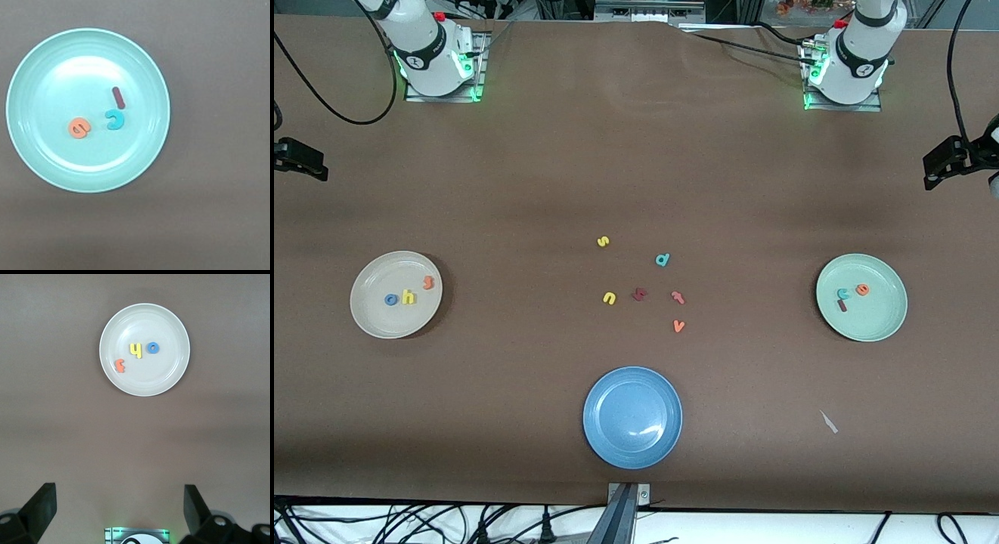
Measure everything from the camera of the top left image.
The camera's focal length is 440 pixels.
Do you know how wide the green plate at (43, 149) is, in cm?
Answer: approx. 19.6 cm
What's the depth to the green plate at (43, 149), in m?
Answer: approx. 0.546 m
